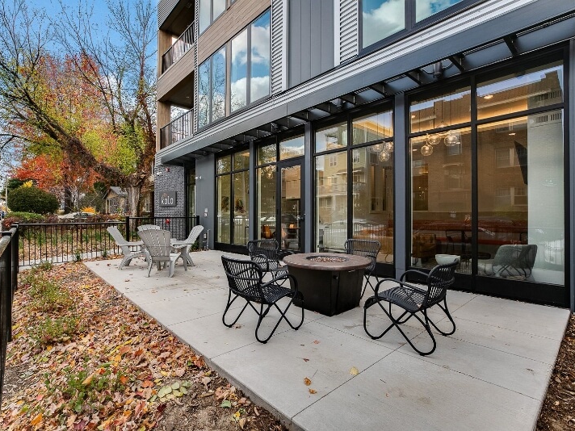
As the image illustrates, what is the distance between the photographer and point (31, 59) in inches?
519

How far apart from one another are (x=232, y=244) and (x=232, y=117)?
159 inches

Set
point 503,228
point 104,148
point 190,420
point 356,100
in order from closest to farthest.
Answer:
point 190,420 < point 503,228 < point 356,100 < point 104,148

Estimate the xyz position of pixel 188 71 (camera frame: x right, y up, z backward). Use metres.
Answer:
(-3.88, 5.63, -11.80)

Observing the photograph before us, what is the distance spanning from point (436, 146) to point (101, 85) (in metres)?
17.7

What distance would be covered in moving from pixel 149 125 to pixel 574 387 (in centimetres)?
1992

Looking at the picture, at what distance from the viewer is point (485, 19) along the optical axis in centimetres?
468

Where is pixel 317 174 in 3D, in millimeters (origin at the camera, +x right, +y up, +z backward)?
(713, 973, -7328)

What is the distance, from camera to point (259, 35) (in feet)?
28.5

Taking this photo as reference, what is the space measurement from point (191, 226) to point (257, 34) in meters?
7.20

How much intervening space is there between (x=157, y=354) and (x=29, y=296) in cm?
374

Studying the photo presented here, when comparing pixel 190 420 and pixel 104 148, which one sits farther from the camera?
pixel 104 148

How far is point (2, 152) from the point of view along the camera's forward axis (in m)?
14.1

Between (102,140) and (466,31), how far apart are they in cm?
1941

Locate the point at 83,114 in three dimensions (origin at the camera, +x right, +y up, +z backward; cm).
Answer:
(-1159, 576, -1690)

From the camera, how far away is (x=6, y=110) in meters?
13.0

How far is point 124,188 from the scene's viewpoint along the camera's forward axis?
57.0 feet

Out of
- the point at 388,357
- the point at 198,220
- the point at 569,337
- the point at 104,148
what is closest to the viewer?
the point at 388,357

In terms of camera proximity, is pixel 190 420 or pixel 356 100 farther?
pixel 356 100

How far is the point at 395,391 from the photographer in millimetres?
2356

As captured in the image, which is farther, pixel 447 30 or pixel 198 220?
pixel 198 220

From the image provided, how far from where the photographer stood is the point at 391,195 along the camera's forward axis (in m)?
5.96

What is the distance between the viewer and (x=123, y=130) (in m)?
17.3
